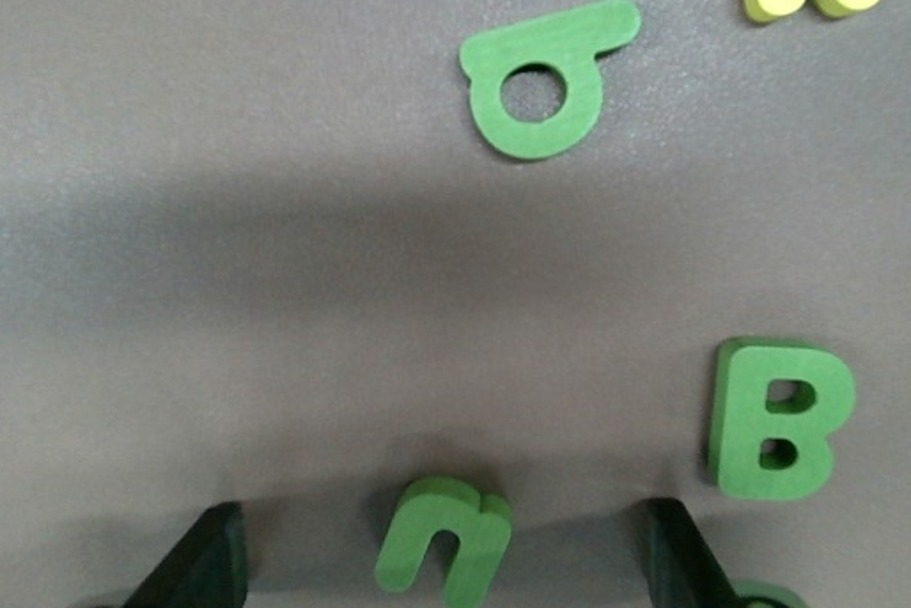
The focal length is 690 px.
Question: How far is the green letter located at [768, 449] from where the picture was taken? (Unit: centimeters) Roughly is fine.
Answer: Approx. 14cm

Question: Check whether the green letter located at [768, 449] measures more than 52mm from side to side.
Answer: No

